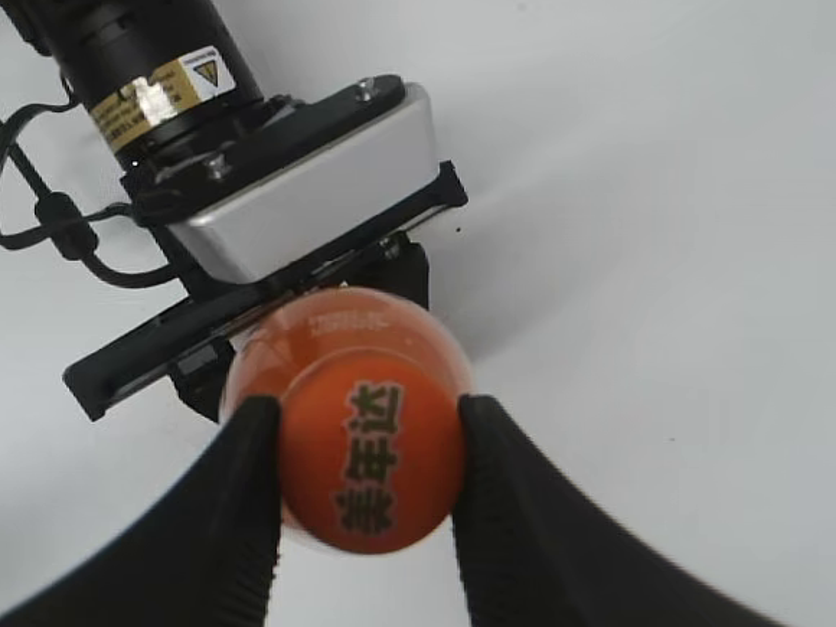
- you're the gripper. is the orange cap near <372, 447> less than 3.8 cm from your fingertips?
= Yes.
